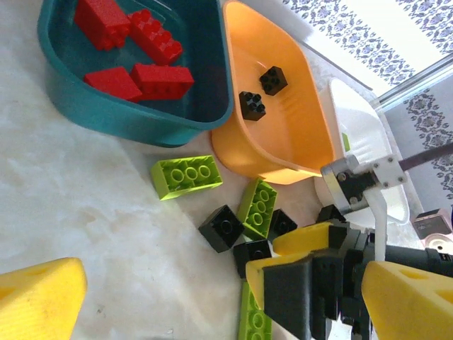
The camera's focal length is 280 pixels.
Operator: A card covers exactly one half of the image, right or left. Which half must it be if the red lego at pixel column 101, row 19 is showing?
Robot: Right.
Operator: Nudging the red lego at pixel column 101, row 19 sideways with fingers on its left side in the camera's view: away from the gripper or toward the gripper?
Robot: Toward the gripper.
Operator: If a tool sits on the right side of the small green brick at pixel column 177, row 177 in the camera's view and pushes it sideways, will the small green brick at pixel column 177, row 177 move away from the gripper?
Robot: Yes.
